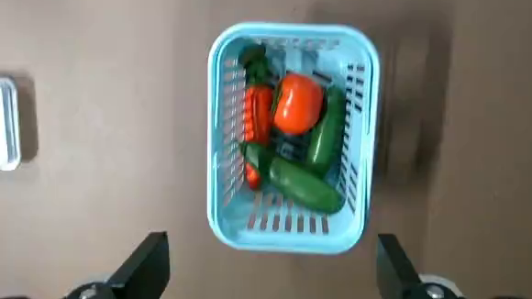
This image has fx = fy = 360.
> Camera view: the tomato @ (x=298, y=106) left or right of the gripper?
Right.
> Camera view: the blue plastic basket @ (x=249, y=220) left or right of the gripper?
Left.
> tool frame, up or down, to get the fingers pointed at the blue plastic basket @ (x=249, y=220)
Down.
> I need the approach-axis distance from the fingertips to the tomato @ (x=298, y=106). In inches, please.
13 in.
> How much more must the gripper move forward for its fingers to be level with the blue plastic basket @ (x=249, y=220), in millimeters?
315 mm.
